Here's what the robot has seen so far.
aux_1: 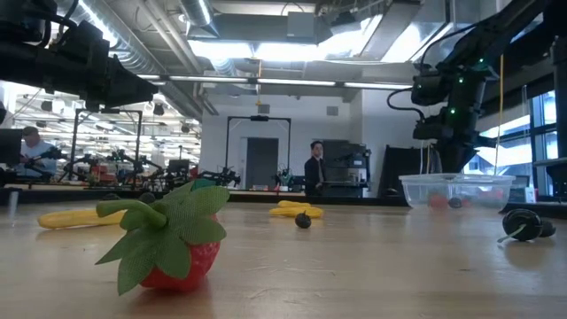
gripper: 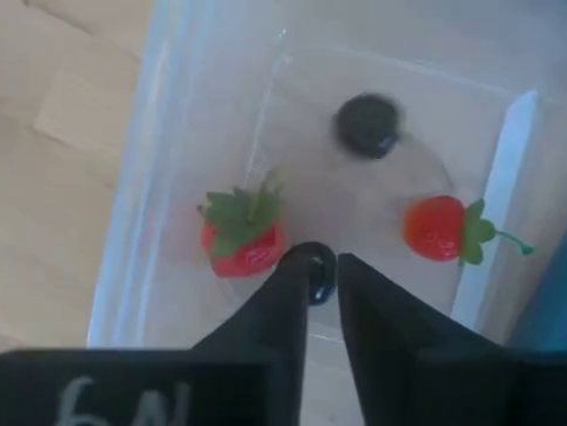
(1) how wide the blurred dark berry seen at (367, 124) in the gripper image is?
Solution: 2.7 cm.
